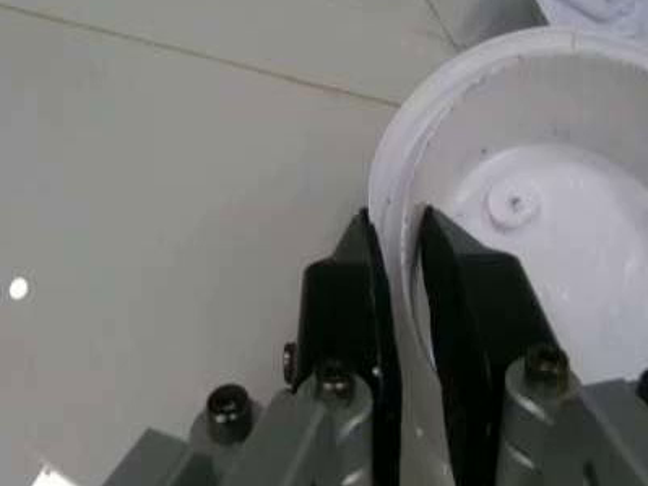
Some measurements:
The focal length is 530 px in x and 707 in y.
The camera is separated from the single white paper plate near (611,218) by 151 millimeters.
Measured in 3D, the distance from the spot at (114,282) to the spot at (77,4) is 96 millimeters.
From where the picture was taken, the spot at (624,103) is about 148 millimeters away.
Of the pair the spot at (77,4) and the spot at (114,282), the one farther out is the spot at (77,4).
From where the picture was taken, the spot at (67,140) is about 156 millimeters away.
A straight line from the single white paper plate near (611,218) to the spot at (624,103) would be 25 millimeters long.
